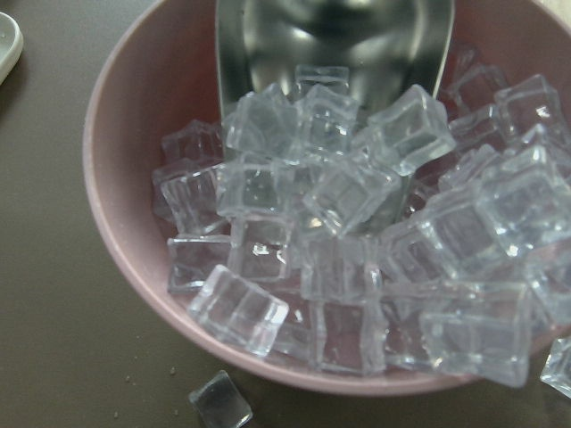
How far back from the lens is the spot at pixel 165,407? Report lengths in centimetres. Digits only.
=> 20.3
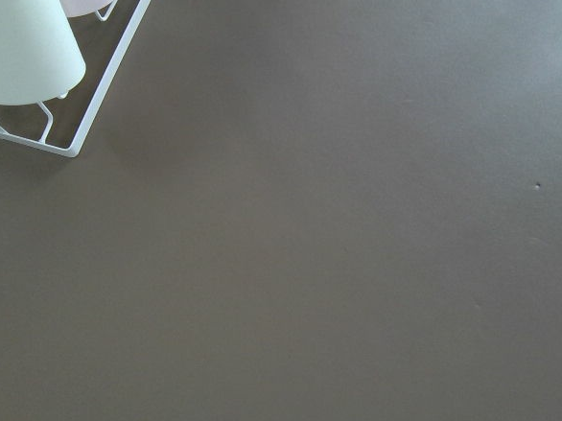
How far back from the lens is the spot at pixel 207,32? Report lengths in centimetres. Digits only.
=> 41.6
